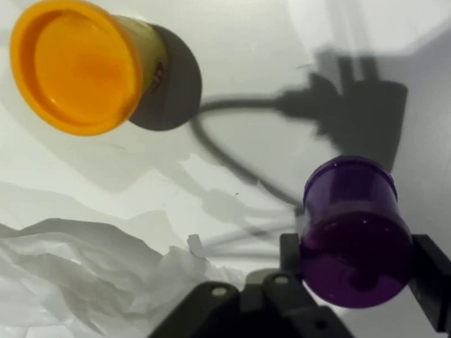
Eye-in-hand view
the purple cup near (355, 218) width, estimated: 39 mm
